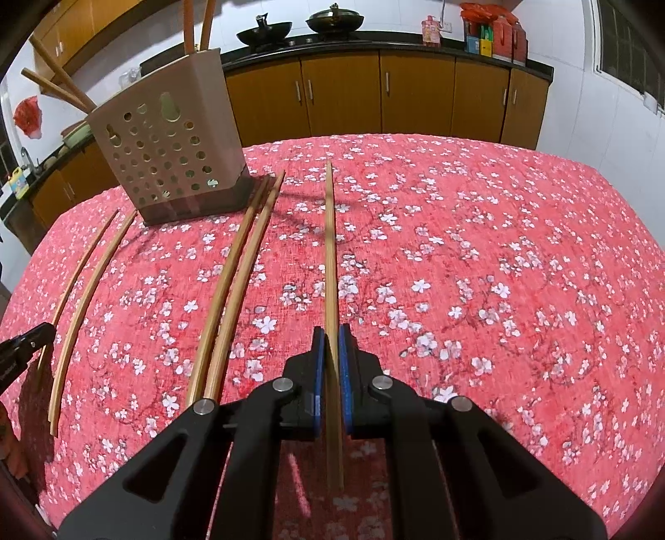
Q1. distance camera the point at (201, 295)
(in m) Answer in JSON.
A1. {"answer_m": 0.156}

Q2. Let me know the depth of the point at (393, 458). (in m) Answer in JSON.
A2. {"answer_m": 0.050}

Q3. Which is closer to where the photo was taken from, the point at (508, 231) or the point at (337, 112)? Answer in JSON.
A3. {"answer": "point at (508, 231)"}

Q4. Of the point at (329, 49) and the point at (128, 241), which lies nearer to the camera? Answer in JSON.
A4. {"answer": "point at (128, 241)"}

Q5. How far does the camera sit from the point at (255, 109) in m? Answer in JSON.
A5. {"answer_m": 1.073}

